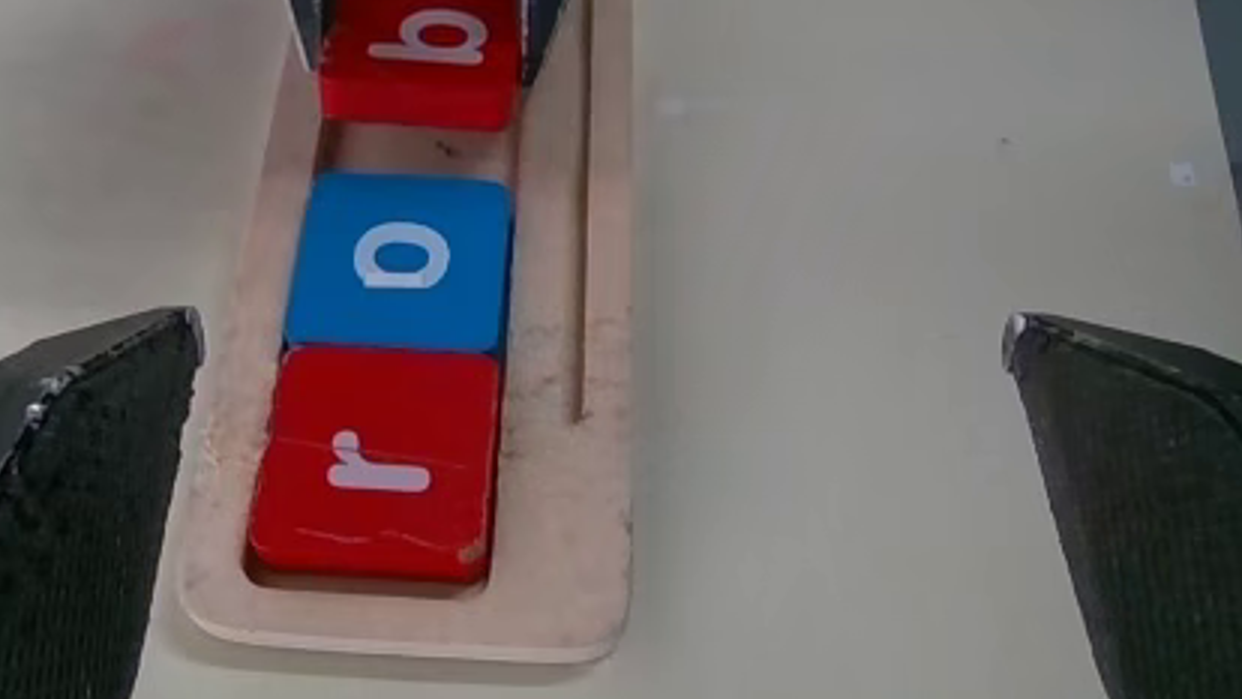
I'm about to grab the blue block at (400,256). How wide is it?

approx. 0.032 m

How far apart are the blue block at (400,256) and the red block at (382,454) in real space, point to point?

approx. 0.032 m

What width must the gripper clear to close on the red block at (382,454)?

approx. 0.031 m

